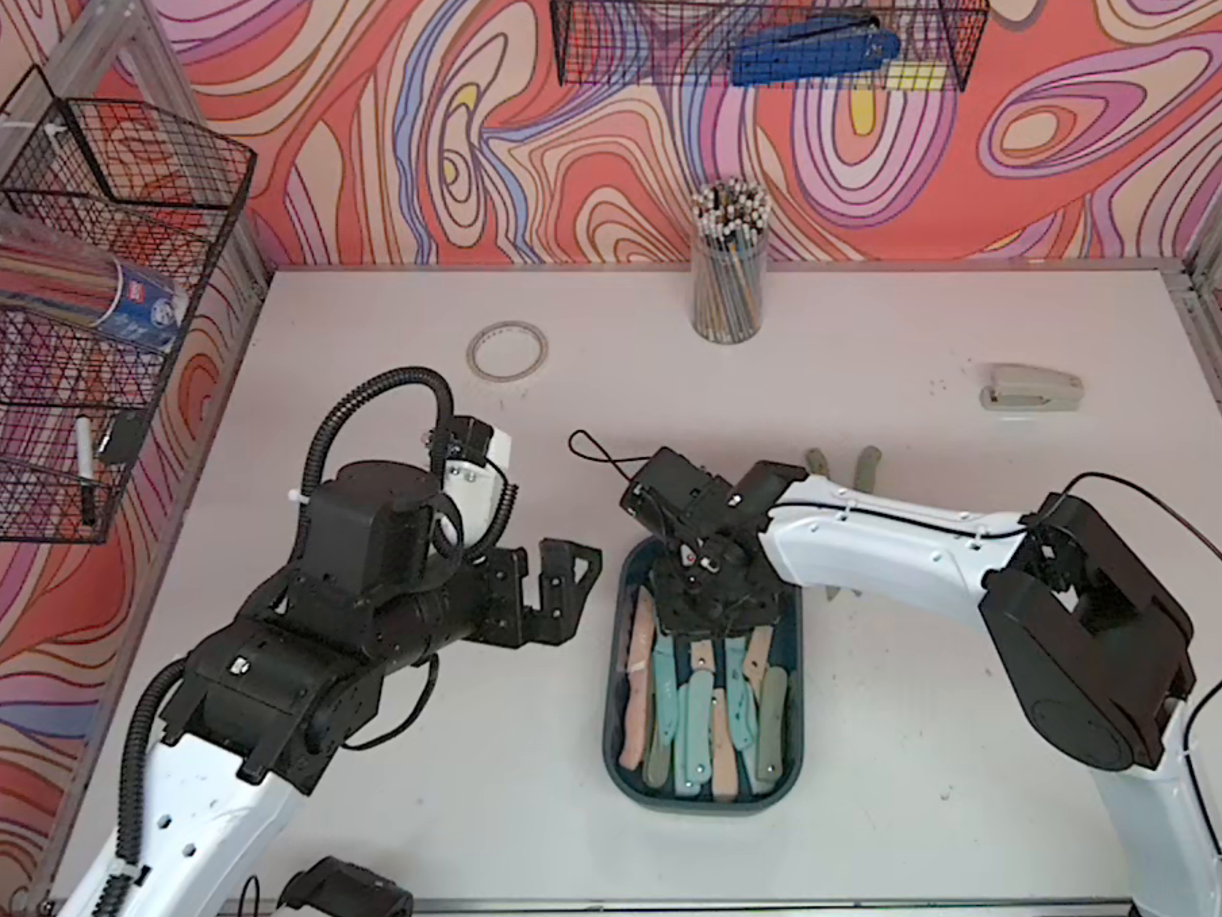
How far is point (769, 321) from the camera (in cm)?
118.5
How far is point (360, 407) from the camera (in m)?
0.528
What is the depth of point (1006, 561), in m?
0.545
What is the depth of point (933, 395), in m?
1.112
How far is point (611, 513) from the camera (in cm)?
77.7
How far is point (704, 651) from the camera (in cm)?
90.2
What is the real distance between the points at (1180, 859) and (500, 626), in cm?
44.1
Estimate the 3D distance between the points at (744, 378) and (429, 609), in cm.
59.4
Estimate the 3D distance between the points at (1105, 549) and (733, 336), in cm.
63.4
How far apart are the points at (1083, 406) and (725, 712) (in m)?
0.530
